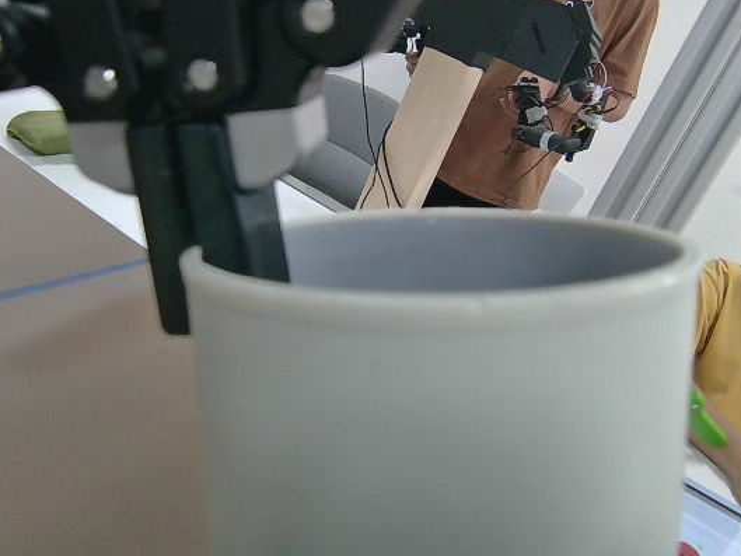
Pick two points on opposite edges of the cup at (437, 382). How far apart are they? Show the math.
Actual span ≈ 6.9 cm
Edge pixels: (199, 382), (688, 382)
Apparent span = 688 − 199 = 489 px
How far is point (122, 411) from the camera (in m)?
0.473
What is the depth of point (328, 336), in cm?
7.6
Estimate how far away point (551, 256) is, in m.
0.140
